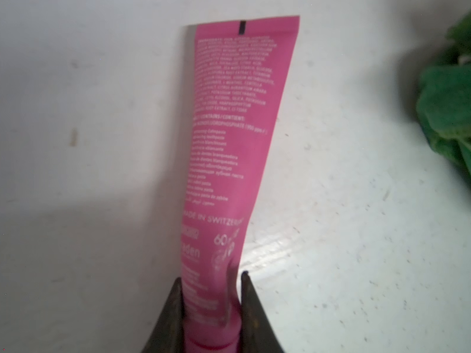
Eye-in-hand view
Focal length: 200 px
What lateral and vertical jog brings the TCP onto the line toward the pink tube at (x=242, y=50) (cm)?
1.7 right, then 9.4 up
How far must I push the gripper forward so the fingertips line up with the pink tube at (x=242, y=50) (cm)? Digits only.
4.8
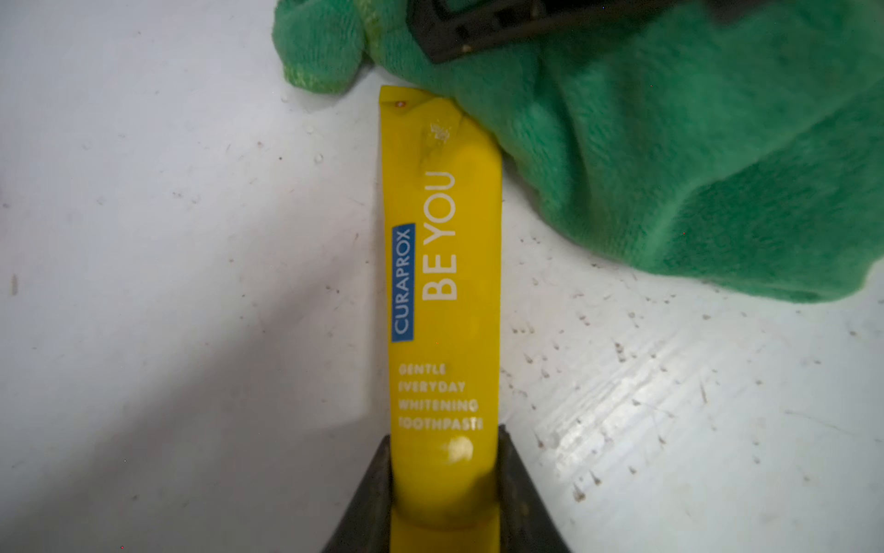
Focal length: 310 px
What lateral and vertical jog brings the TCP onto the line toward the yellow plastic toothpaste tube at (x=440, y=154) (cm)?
0.0 left, then 7.5 up
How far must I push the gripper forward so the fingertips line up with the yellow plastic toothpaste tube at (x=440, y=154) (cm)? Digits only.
3.7
